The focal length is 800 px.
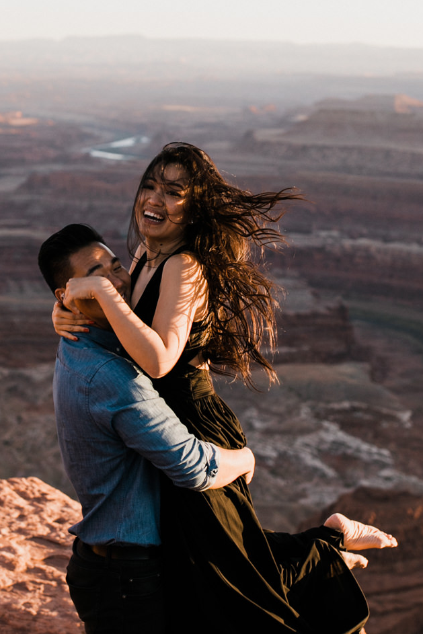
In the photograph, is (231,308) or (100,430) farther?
(231,308)

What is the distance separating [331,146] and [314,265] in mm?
31789

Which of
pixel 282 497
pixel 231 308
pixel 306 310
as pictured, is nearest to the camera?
pixel 231 308

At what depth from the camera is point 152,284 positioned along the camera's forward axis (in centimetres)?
234

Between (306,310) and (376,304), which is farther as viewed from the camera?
(376,304)

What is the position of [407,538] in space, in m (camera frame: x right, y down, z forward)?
(3.43, 3.86, 14.24)

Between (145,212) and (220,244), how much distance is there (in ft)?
0.81

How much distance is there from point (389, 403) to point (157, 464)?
25.0 meters

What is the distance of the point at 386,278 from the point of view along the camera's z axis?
39.9m

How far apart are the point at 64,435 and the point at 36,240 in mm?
36333

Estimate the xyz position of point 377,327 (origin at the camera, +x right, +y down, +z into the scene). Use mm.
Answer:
(7599, 423, 36673)

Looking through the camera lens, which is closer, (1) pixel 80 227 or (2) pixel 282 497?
(1) pixel 80 227

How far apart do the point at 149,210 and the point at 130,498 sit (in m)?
0.83

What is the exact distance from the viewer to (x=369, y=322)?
37.2 metres

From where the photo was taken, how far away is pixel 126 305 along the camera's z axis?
214cm

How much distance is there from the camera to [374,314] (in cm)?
3767

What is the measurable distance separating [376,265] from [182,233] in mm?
38871

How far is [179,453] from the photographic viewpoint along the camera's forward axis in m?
2.14

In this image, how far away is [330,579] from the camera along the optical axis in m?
2.58

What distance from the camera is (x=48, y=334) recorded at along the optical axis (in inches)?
1133

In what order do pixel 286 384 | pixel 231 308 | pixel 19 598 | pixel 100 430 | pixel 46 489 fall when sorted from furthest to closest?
pixel 286 384
pixel 46 489
pixel 19 598
pixel 231 308
pixel 100 430

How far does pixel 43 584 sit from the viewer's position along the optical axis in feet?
15.1

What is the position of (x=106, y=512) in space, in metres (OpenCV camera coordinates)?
(-0.29, 0.54, 2.25)
